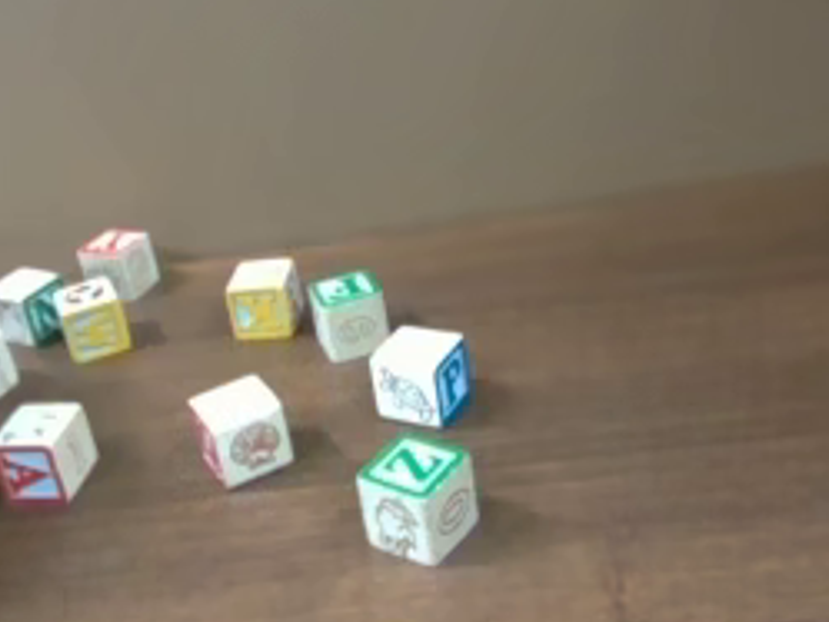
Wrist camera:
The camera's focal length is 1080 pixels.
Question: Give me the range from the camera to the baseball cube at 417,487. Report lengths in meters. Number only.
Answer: 0.368

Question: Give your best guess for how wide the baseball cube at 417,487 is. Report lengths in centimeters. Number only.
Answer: 3.9

